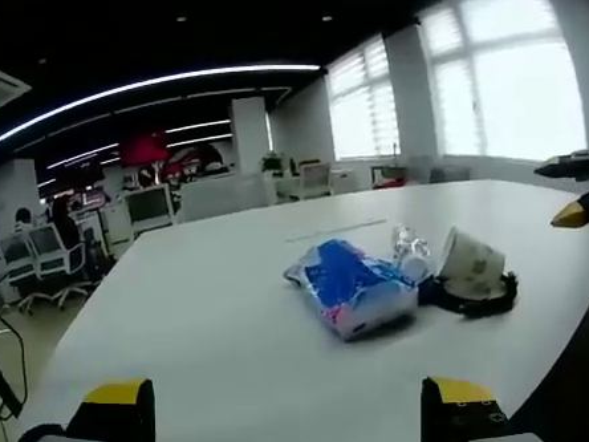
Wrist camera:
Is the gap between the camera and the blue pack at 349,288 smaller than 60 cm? yes
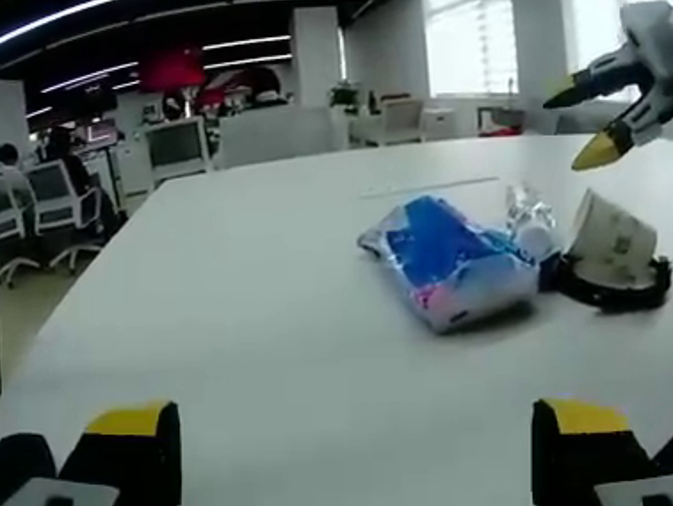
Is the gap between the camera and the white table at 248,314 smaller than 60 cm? yes
